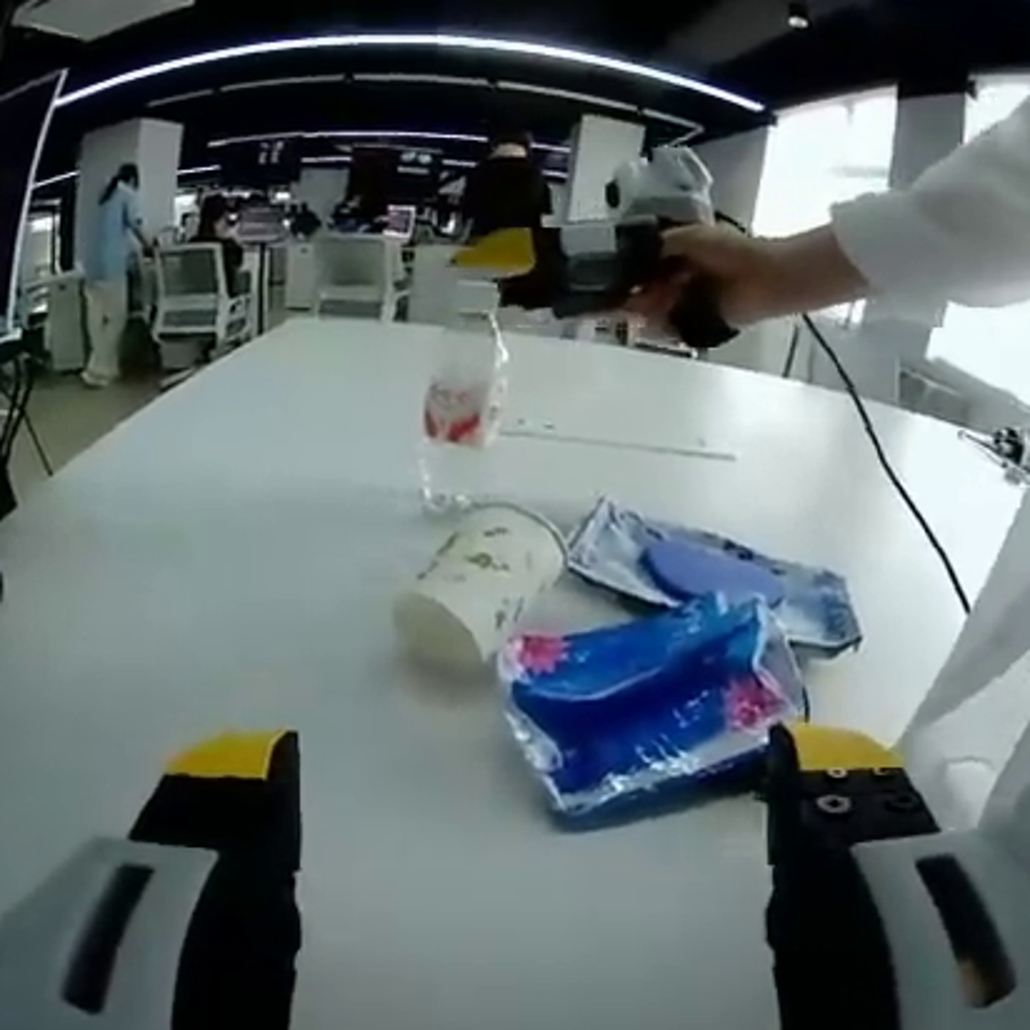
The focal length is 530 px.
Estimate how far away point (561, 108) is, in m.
4.595
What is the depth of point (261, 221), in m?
2.892
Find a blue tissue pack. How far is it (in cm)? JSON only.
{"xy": [631, 713], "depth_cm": 23.6}
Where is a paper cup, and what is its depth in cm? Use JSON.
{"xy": [503, 556], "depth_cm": 28.1}
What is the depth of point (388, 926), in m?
0.148
